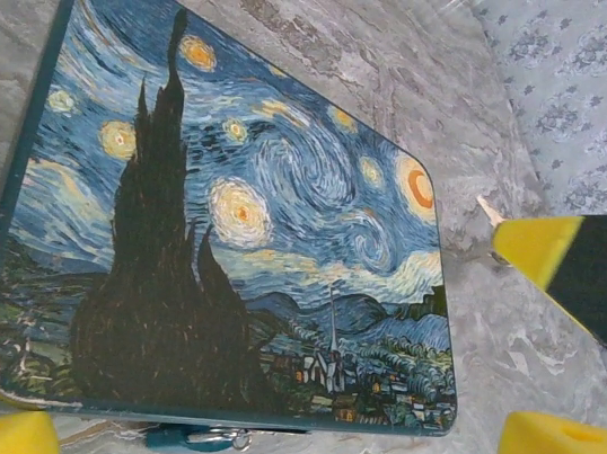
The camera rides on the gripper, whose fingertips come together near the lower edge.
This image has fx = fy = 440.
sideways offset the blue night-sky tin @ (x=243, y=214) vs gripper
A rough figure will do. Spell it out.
Left by one centimetre.
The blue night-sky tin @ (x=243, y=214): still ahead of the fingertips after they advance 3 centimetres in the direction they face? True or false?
True.
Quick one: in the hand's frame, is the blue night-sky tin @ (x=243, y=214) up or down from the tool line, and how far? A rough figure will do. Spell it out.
Up by three centimetres.
